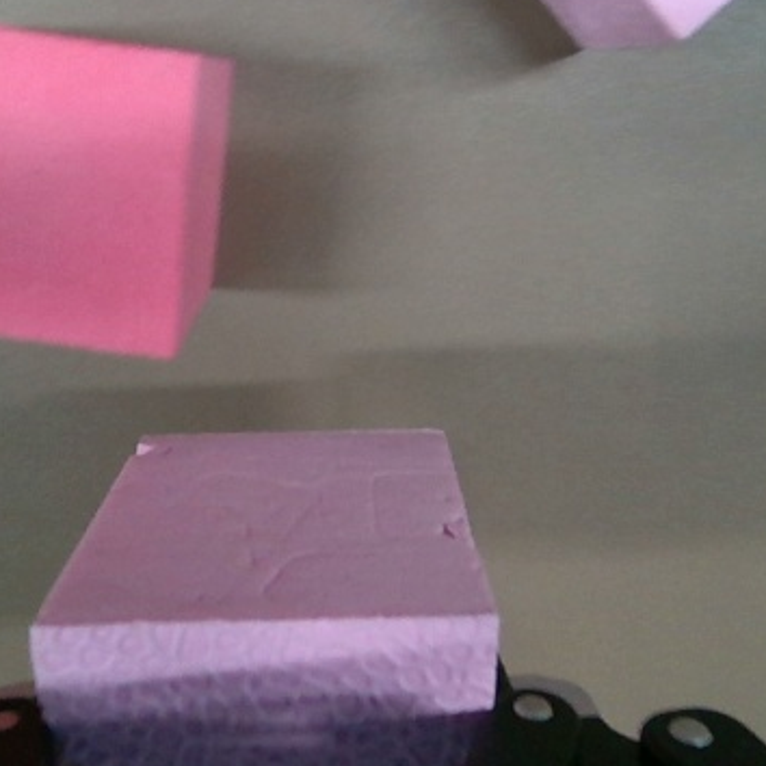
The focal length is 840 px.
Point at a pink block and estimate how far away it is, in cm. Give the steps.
Pixel: (53, 165)
Edges: (17, 339), (58, 36)
Apparent span = √((58 − 17)² + (339 − 36)²) = 306 px
True span ≈ 5.9 cm
Distance from the camera = focal length × true span ÷ apparent span = 840 × 5.9 ÷ 306 = 16.2 cm
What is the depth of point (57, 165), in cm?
15.5
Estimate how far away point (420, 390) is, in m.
0.23
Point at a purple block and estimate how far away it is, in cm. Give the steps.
Pixel: (265, 635)
Edges: (31, 638), (496, 629)
Apparent span = √((496 − 31)² + (638 − 629)²) = 465 px
True span ≈ 5.9 cm
Distance from the camera = focal length × true span ÷ apparent span = 840 × 5.9 ÷ 465 = 10.7 cm
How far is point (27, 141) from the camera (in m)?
0.15
